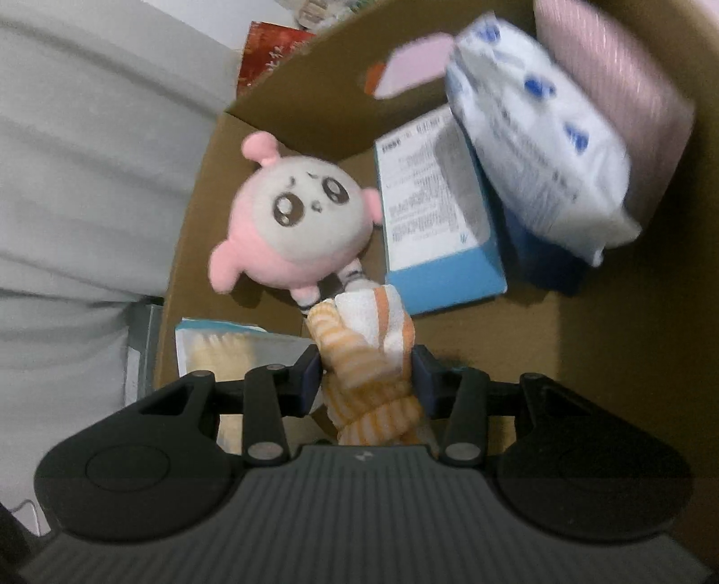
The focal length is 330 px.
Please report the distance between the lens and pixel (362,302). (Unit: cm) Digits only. 13.7
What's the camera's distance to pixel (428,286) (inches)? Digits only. 7.8
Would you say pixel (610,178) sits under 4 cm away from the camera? No
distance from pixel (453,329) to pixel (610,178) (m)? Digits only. 0.134
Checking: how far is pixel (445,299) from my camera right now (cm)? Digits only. 19.1
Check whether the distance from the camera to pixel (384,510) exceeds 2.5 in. No
